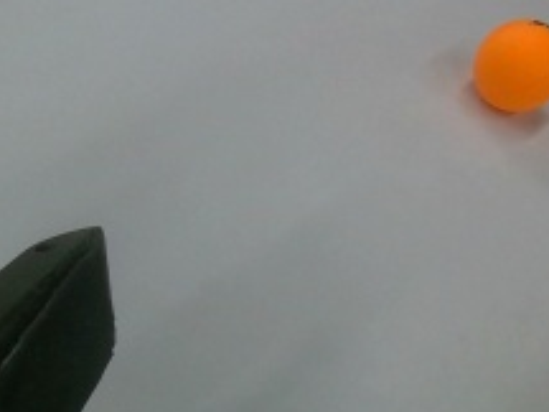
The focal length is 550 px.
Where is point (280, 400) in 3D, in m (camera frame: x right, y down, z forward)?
(0.002, 0.060, 0.169)

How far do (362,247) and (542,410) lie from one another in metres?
0.081

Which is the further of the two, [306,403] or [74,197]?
[74,197]

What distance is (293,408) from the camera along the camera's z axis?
0.552 feet

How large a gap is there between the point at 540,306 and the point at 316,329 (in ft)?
0.281

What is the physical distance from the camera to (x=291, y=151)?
226 millimetres

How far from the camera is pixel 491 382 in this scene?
18.1 cm

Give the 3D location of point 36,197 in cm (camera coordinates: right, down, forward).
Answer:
(-8.4, -0.3, 19.8)

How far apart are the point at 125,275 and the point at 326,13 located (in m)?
0.172

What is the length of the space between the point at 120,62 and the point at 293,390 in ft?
0.513

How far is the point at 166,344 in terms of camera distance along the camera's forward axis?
174 mm

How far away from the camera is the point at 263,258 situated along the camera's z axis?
196 millimetres

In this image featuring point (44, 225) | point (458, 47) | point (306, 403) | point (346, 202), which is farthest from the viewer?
point (458, 47)

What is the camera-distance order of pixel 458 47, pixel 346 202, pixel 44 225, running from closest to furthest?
pixel 44 225, pixel 346 202, pixel 458 47

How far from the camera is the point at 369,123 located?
24.2 centimetres

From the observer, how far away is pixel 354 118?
0.242m

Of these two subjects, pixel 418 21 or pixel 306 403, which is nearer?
pixel 306 403

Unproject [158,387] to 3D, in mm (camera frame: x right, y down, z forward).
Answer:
(-35, 55, 166)

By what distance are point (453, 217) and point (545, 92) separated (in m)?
0.072

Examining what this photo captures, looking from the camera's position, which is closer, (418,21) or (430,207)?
(430,207)

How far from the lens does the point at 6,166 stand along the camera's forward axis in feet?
0.668

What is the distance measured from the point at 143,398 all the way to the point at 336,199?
0.101 m

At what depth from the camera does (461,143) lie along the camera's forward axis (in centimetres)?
24.2
